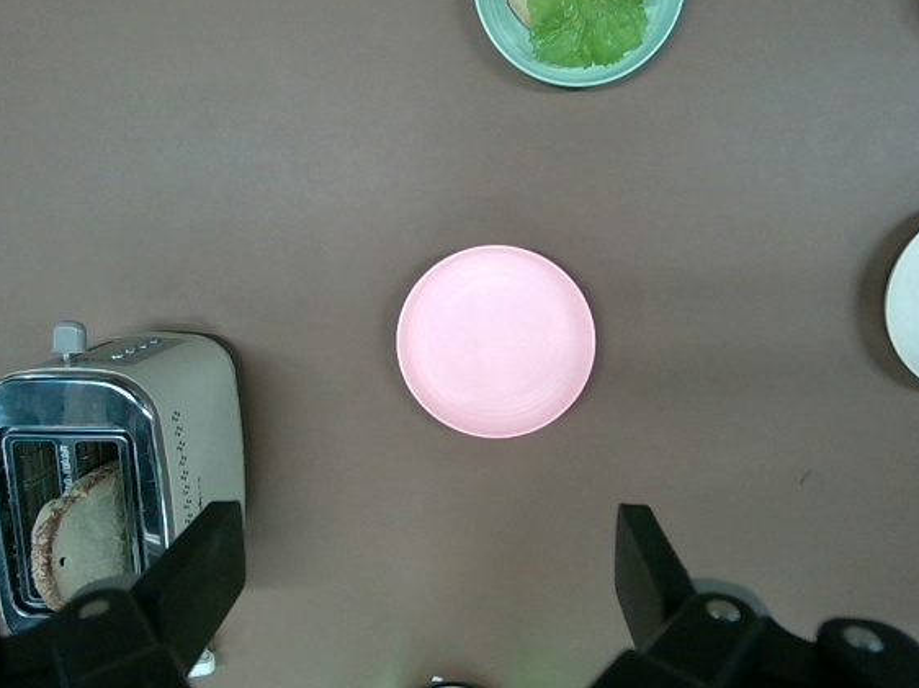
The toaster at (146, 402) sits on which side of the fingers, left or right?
left
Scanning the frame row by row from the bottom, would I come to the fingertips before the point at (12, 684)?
no
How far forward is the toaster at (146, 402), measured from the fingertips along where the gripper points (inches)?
13.0
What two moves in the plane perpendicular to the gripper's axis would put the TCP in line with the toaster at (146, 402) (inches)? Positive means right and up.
-9.7, -1.8
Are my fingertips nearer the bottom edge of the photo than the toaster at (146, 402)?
yes
